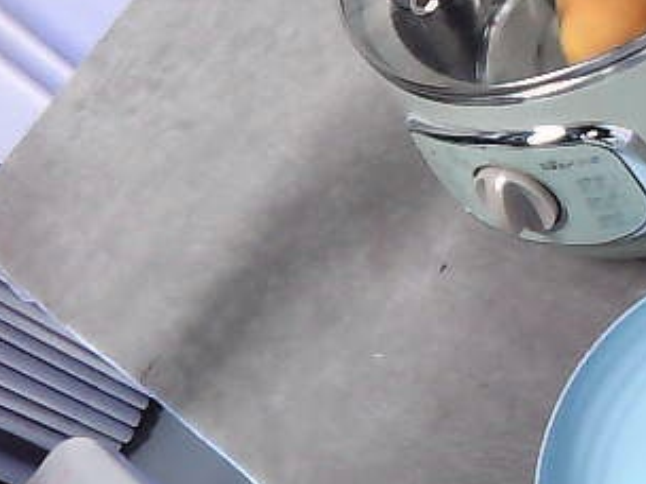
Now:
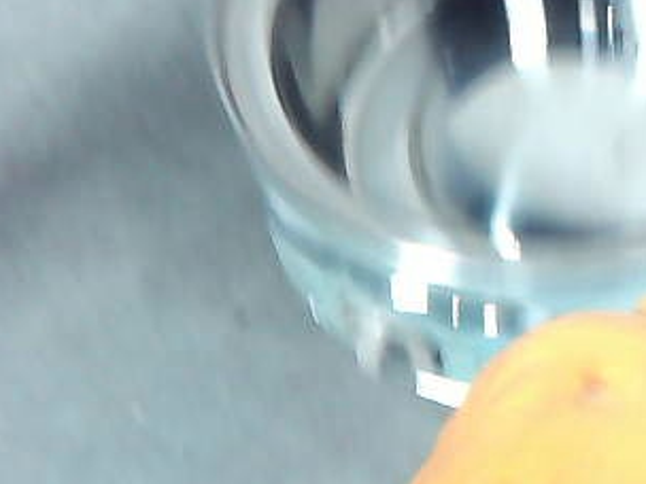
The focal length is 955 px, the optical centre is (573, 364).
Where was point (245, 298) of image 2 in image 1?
[443, 251]
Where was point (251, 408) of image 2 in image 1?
[457, 330]
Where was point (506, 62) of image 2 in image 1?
out of view
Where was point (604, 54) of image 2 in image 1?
out of view
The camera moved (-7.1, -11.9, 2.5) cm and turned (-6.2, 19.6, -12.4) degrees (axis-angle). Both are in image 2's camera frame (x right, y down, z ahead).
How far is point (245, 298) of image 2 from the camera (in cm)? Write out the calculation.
Same point in image 1: (443, 251)
Lens distortion: small
With the camera's turn undone = (443, 251) rotated by (6.2, -19.6, 12.4) degrees = (119, 58)
Shift in y = 58 - 298 = -240 px
Pixels from centre = 58 - 364 = -306 px
Depth = (focal length × move down - pixels from centre × move ahead) / shift = (955 × (-11.9) - (-306) × 2.5) / (-240) = (-11364.5 - (-765)) / (-240) = -10599.5 / (-240) = 44.2 cm
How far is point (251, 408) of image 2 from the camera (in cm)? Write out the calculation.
Same point in image 1: (457, 330)
Lens distortion: small
With the camera's turn undone = (457, 330) rotated by (6.2, -19.6, 12.4) degrees = (119, 151)
Shift in y = 151 - 408 = -257 px
Pixels from centre = 151 - 364 = -213 px
Depth = (focal length × move down - pixels from centre × move ahead) / shift = (955 × (-11.9) - (-213) × 2.5) / (-257) = (-11364.5 - (-532.5)) / (-257) = -10832 / (-257) = 42.1 cm
